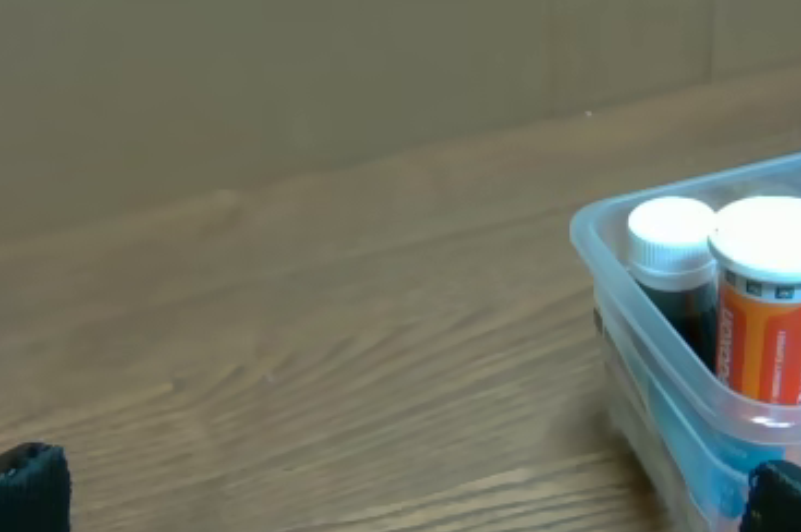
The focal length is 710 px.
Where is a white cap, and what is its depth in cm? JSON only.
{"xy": [671, 221], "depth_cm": 24.0}
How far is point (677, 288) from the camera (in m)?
0.24
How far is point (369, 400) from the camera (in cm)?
35.6
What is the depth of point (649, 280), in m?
0.24
